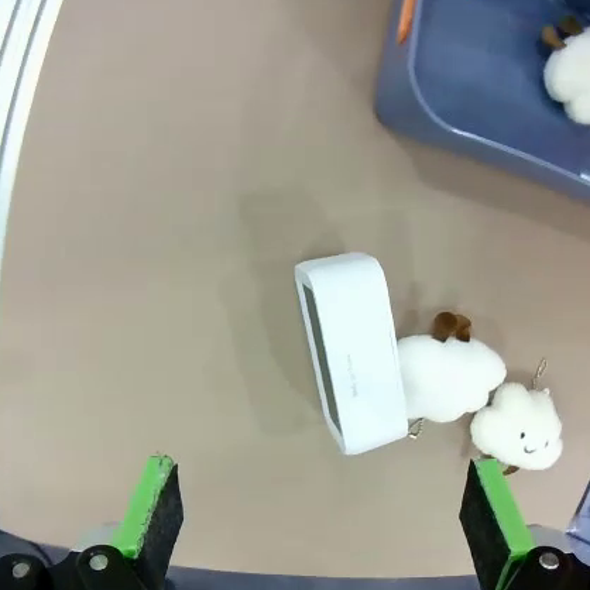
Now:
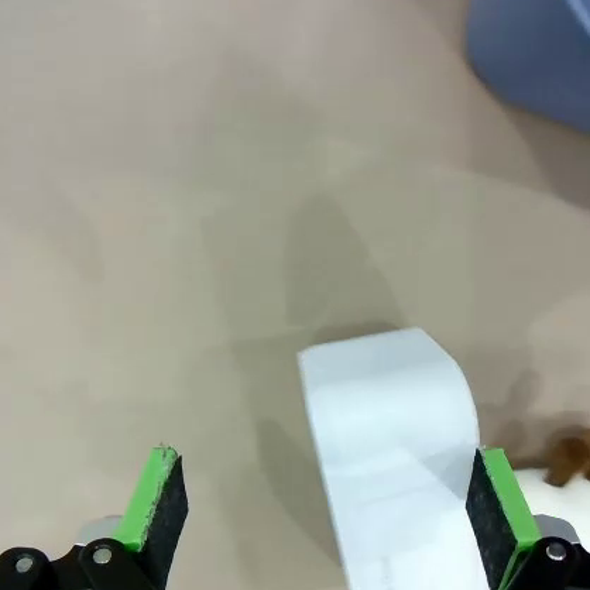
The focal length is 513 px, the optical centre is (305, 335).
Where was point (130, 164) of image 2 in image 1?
[198, 163]
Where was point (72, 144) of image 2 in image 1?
[163, 150]
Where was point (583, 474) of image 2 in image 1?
[456, 336]
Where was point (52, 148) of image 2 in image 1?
[150, 152]
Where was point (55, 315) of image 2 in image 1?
[146, 250]
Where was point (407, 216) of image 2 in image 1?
[347, 194]
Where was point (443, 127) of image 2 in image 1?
[366, 147]
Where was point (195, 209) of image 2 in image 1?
[235, 189]
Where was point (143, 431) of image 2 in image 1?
[197, 321]
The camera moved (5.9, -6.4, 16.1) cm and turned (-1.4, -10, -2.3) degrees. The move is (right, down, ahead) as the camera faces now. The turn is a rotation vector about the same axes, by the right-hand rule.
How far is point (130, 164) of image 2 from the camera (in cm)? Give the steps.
Match in image 1: (198, 163)
Lens distortion: too large to triangulate
Depth by eye ≈ 18.6 cm
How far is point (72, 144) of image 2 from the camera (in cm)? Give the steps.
Match in image 1: (163, 150)
Lens distortion: too large to triangulate
Depth by eye ≈ 18.2 cm
